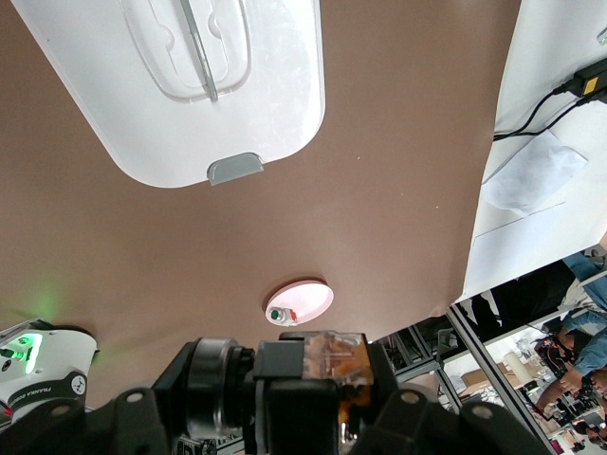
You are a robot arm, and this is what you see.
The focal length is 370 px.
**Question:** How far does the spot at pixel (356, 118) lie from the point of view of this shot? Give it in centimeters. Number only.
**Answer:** 61.2

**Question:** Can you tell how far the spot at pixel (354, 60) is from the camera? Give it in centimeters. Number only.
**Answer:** 53.8

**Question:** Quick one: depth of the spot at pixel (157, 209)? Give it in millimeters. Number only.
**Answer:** 620

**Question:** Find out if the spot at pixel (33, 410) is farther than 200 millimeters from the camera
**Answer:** no

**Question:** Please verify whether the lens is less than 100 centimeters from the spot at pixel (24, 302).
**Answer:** yes

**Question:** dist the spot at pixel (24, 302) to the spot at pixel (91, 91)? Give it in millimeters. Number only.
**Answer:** 546

